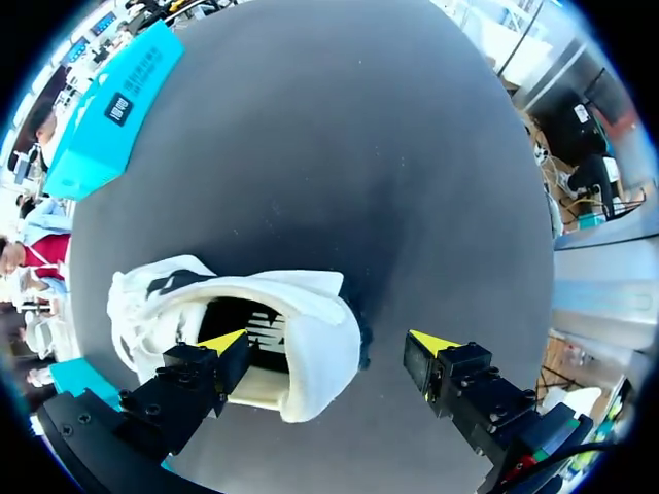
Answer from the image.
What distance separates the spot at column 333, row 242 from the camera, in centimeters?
It's about 19.4 centimeters away.
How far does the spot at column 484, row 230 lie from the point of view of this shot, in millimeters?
It's roughly 182 millimeters from the lens.
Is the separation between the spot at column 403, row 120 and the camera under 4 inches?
no
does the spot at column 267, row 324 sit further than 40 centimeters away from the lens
no
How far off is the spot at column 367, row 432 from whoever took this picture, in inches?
Around 6.8 inches.
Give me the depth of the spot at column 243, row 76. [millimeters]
The spot at column 243, row 76 sits about 225 millimeters away.
